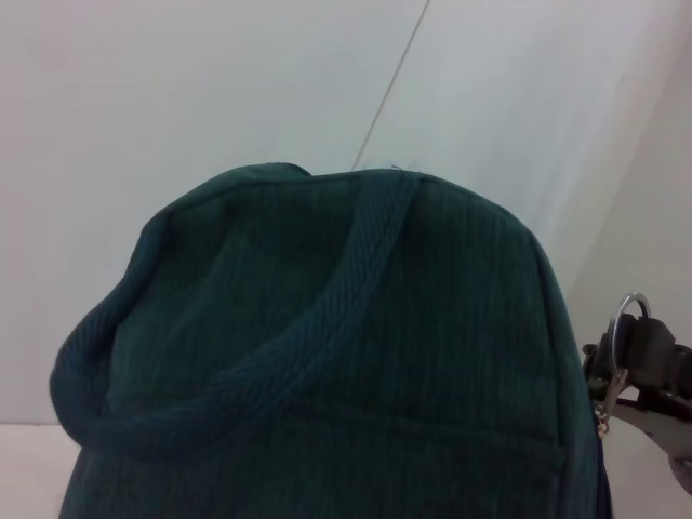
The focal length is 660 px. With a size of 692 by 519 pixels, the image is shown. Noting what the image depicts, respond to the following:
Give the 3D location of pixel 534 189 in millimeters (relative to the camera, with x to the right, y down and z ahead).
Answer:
(297, -110, 1005)

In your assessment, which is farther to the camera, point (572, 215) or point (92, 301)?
point (572, 215)

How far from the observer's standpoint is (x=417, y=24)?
62.1 cm

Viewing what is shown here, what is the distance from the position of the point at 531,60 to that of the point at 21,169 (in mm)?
645

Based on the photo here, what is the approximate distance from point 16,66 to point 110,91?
5.8cm

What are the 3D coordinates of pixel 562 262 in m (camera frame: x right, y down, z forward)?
(0.421, 0.000, 1.247)

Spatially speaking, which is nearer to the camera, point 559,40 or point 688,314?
point 559,40

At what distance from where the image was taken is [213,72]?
46.3 cm

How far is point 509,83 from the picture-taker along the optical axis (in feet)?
2.66

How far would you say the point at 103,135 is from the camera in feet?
1.37

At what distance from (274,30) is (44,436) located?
325 mm

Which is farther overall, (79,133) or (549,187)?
(549,187)

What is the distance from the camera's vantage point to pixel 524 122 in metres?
0.89

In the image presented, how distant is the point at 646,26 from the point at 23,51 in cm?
104.9

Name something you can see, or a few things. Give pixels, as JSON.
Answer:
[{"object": "bag", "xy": [325, 433]}, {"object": "ring", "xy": [625, 316]}]

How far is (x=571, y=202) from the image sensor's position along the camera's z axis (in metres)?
1.16

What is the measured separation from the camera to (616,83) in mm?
1103

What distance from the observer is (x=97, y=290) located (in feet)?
1.51
